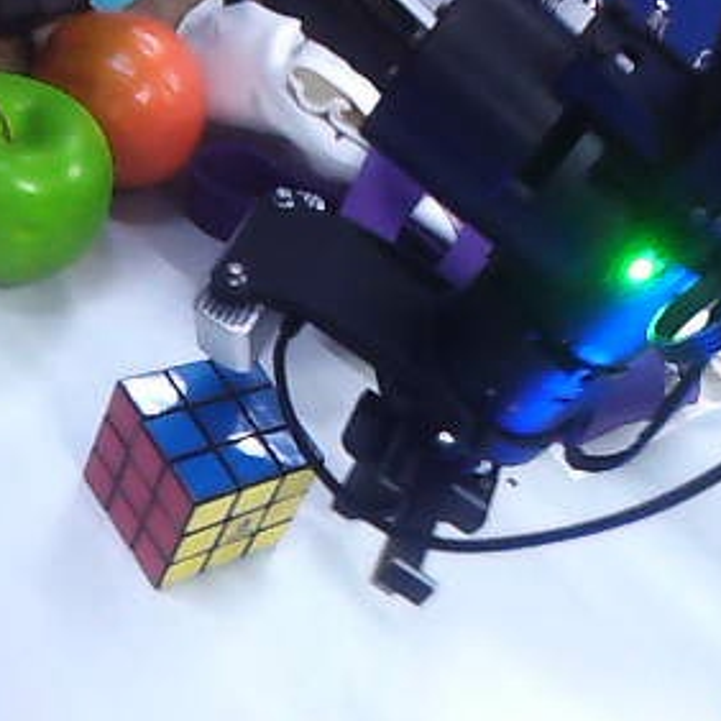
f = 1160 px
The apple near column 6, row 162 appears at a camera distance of 43.8 centimeters.
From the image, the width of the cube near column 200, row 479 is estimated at 7.4 centimeters.
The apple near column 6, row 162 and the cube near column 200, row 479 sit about 14.9 centimeters from each other.
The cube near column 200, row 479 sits 39.6 centimeters from the camera.
